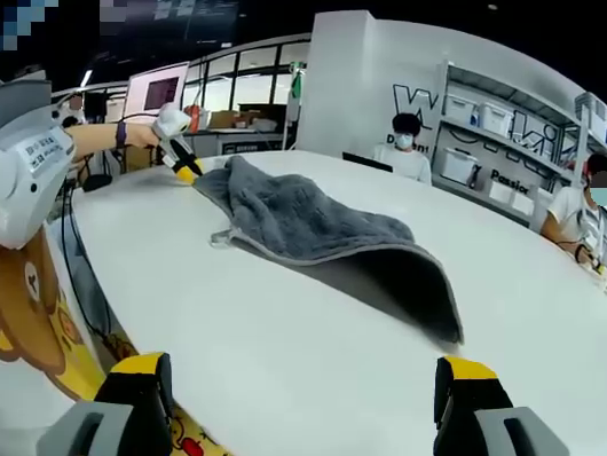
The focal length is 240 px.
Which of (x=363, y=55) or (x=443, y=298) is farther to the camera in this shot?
(x=363, y=55)

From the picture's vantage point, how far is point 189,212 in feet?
1.355

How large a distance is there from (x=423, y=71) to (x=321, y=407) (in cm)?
298.4

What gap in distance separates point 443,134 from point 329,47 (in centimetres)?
180.5

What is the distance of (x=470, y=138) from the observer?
1.943m

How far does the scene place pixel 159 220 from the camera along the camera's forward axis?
0.371 m

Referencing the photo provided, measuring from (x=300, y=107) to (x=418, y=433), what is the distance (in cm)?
309.9

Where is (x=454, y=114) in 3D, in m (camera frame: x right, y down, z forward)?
(1.381, -1.079, 1.738)

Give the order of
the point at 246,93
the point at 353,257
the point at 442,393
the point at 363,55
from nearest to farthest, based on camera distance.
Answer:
the point at 442,393, the point at 353,257, the point at 363,55, the point at 246,93

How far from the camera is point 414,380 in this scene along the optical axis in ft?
0.521

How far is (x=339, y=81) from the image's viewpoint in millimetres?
2572

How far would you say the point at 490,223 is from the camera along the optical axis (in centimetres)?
64.6

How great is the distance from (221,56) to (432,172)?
4.788 meters

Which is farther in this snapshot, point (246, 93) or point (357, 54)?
point (246, 93)

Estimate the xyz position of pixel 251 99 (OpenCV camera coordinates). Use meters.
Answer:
(-0.950, -2.378, 3.919)

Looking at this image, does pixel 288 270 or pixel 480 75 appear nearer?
pixel 288 270

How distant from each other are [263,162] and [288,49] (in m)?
3.607

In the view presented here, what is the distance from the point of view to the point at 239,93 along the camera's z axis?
4017mm

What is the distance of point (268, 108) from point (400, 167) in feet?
8.119

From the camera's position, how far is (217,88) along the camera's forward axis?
4302 mm

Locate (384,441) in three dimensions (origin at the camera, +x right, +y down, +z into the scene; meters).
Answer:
(0.056, 0.146, 0.110)

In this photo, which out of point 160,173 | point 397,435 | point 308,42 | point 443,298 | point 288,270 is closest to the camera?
point 397,435

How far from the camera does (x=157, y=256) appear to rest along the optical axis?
0.278 metres
